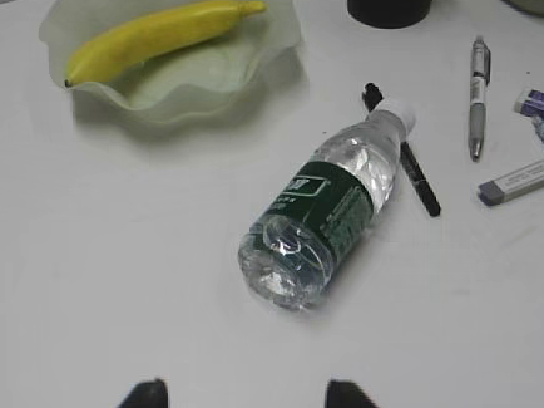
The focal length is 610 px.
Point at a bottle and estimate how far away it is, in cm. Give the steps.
Location: (324, 214)
Edge pixels: (294, 175), (372, 226)
Apparent size = √((372 - 294)² + (226 - 175)²) = 93 px
True size ≈ 5.9 cm
Distance = focal length × true size / apparent size = 610 × 5.9 / 93 = 38.7 cm
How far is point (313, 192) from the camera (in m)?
0.370
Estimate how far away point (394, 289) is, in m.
0.401
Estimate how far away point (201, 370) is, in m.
0.377
